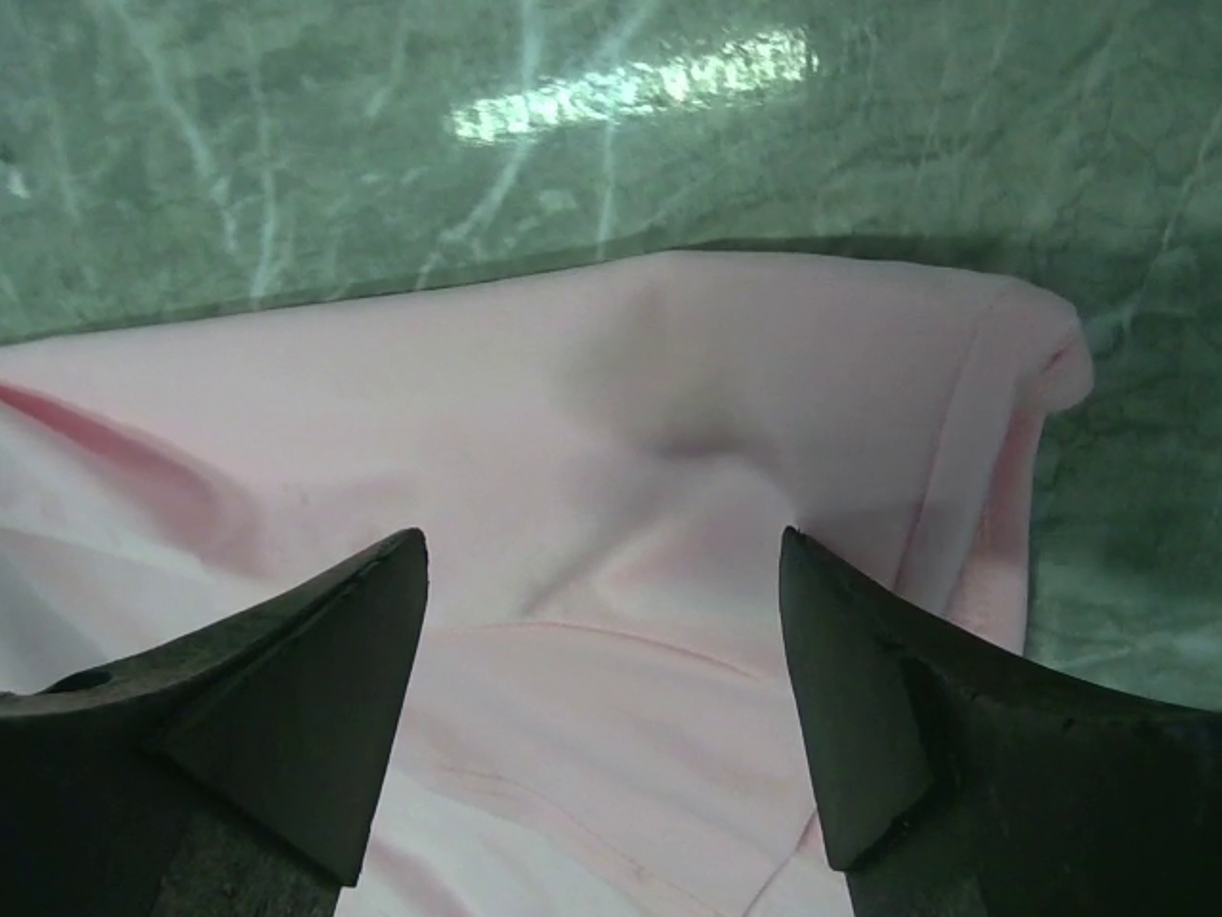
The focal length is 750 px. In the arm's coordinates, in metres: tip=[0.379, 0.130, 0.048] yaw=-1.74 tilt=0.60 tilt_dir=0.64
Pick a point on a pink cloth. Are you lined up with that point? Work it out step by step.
Pink cloth: pixel (604, 438)
Going straight down, the gripper lands at: (668, 475)
Offset right in the picture ≈ -0.016 m
Offset up in the picture ≈ 0.007 m
Picture right, in the arm's axes = (cos(yaw), sin(yaw)) = (cos(-1.74), sin(-1.74)) = (-0.168, -0.986)
Picture up, in the arm's axes = (-sin(yaw), cos(yaw)) = (0.986, -0.168)
Move = offset right * picture right + offset up * picture up = -0.016 * (-0.168, -0.986) + 0.007 * (0.986, -0.168) = (0.010, 0.015) m
New position = tip + move = (0.379, 0.130) + (0.010, 0.015) = (0.389, 0.145) m
Distance to move = sqrt(0.010^2 + 0.015^2) = 0.018 m
Lined up (within 0.02 m)? 0.018 < 0.02, so yes
